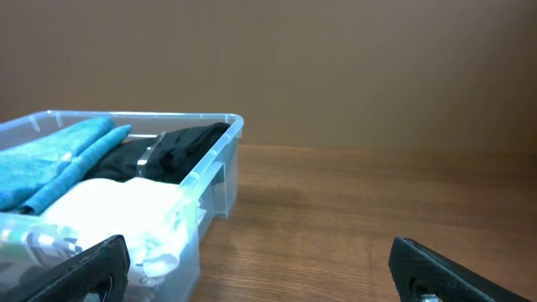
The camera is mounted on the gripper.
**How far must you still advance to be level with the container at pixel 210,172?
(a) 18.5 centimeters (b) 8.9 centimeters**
a

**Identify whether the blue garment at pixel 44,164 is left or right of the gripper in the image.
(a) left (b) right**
a

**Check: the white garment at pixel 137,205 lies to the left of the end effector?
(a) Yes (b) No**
a

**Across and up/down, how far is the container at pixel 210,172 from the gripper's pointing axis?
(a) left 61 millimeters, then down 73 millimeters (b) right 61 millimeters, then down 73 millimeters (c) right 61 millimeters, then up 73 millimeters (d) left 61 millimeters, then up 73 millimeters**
a

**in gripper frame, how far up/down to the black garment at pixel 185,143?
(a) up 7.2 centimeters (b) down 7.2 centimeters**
b

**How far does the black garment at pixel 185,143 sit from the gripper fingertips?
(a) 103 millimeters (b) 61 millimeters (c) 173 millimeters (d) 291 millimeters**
d

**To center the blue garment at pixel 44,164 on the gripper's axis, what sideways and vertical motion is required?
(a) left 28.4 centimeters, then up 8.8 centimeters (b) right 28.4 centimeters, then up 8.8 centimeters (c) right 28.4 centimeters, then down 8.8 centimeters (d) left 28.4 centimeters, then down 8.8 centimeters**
d

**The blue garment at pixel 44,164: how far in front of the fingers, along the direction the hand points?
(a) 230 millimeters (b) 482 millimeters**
a

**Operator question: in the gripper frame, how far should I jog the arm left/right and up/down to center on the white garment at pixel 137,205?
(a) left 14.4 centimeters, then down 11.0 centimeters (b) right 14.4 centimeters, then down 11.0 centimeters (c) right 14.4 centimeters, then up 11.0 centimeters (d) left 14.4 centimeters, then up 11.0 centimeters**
a

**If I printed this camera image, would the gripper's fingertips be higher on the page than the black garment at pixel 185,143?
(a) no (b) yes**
a

